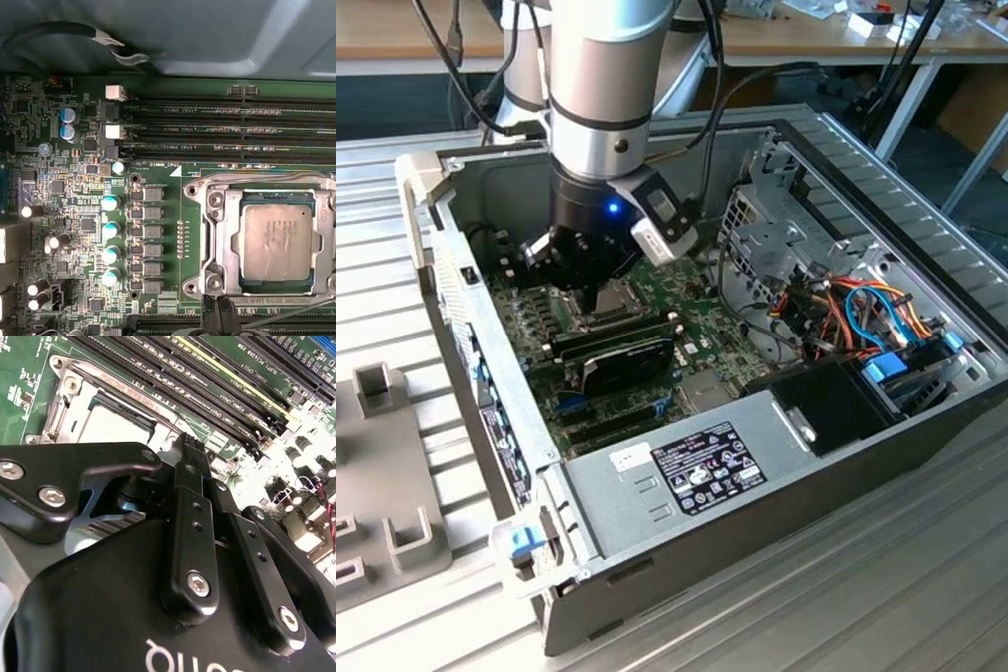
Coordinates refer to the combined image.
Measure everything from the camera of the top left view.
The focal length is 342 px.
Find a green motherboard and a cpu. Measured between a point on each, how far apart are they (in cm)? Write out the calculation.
Green motherboard: at (82, 218), depth ≈ 19.3 cm
Cpu: at (274, 240), depth ≈ 19.0 cm
Offset across the image ≈ 10.9 cm
Depth offset = 19.3 - 19.0 = 0.3 cm
Total distance = √(offset across the image² + depth offset²) = √(10.9² + 0.3²) = 10.9 cm
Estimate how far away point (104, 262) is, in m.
0.195
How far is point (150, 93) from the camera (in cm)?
18.9
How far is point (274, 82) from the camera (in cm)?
19.3
